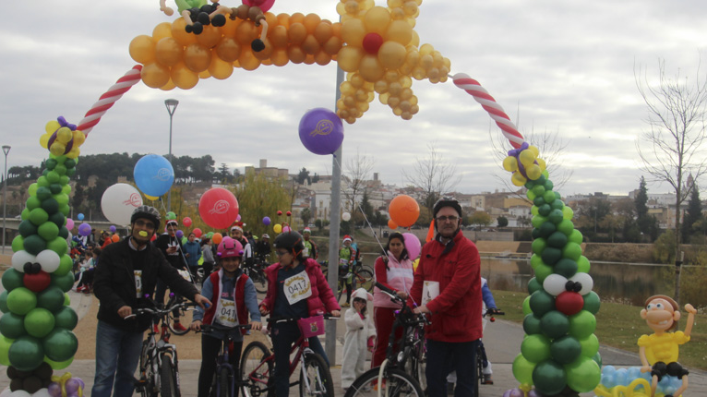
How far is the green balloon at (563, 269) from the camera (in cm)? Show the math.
Opposite edges: (552, 267), (578, 267)
Real size: about 21.9 cm
Size in the image = 578 - 552 = 26 px
Focal length: about 640 px
Distance from the camera = focal length * real size / size in the image = 640 * 21.9 / 26 = 539.1 cm
